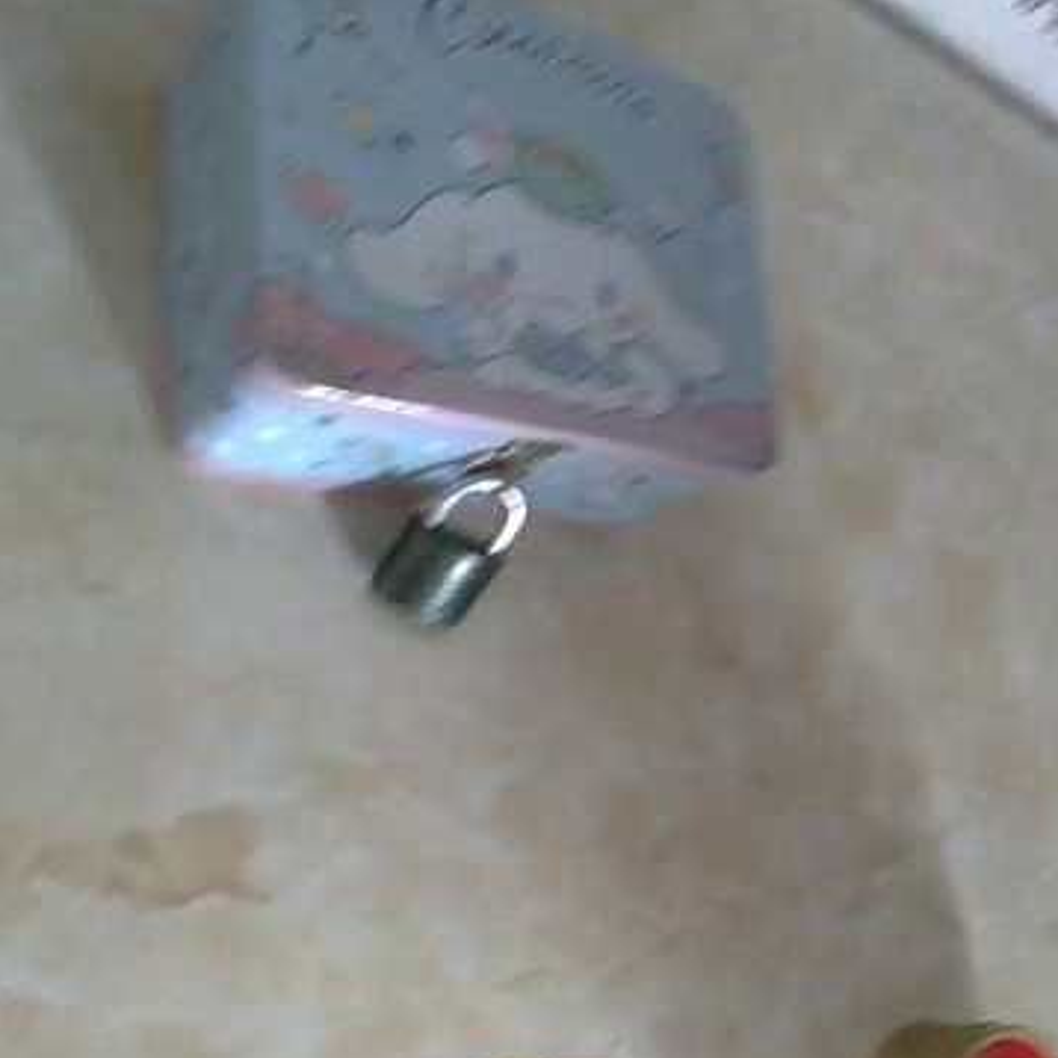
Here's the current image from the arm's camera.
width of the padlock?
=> About 29 mm.
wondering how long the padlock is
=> Looks like 50 mm.
